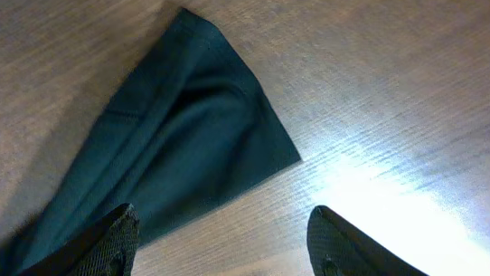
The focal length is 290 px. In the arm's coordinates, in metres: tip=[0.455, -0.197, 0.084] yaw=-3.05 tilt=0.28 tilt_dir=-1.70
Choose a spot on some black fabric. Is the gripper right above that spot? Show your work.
Black fabric: at (187, 141)
Spot straight below the gripper: (214, 145)
Gap right in the picture ~ -0.017 m
Gap up in the picture ~ 0.003 m
Picture right, in the arm's axes = (cos(yaw), sin(yaw)) = (cos(-3.05), sin(-3.05)) = (-0.996, -0.091)
Picture up, in the arm's axes = (-sin(yaw), cos(yaw)) = (0.091, -0.996)
Move = gap right * picture right + gap up * picture up = -0.017 * (-0.996, -0.091) + 0.003 * (0.091, -0.996) = (0.017, -0.001) m
Goal = tip + move = (0.455, -0.197) + (0.017, -0.001) = (0.472, -0.198) m
Length of the move = sqrt(0.017**2 + (-0.001)**2) = 0.017 m
Lined up (within 0.02 m)? 0.017 < 0.02, so yes
